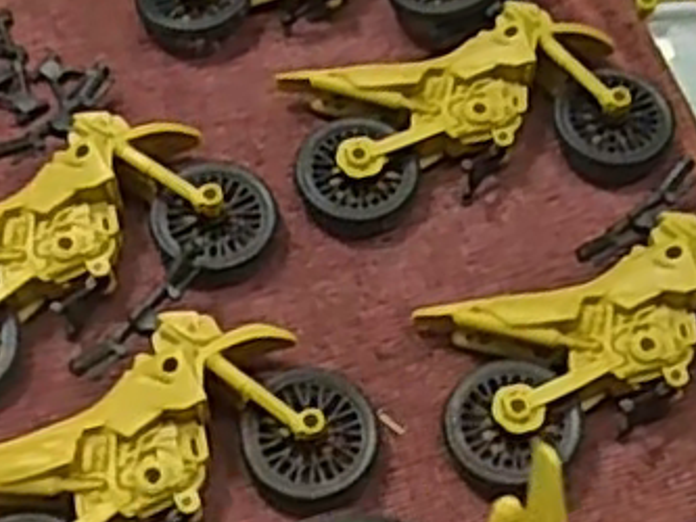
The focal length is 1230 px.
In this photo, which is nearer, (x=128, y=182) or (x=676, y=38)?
(x=128, y=182)

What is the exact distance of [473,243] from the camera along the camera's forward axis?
0.374 metres

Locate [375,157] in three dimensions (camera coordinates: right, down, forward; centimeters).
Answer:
(0.8, -3.1, 36.9)

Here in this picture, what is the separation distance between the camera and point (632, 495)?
33.3 cm

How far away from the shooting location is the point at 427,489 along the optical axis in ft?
1.089

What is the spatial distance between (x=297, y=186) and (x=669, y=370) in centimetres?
12.2

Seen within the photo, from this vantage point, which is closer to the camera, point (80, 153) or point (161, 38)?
point (80, 153)

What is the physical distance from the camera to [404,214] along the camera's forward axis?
0.377m

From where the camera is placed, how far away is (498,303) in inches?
13.58

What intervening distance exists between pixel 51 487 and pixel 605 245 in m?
0.172

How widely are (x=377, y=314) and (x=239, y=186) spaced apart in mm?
57

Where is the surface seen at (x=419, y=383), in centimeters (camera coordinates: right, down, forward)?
(2.0, 3.5, 34.9)

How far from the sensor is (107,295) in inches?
14.02

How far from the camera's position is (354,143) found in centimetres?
37.0

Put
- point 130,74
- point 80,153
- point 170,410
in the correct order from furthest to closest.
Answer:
point 130,74
point 80,153
point 170,410

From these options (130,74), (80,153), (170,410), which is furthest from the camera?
(130,74)

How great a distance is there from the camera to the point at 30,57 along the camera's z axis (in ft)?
1.313

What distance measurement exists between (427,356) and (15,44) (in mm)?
169

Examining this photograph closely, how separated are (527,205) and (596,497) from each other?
0.096 metres

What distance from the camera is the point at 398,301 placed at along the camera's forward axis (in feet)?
1.190

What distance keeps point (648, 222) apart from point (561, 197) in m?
0.030

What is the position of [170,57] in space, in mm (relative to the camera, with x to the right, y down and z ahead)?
(-59, -67, 409)

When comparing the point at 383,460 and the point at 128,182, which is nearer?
the point at 383,460
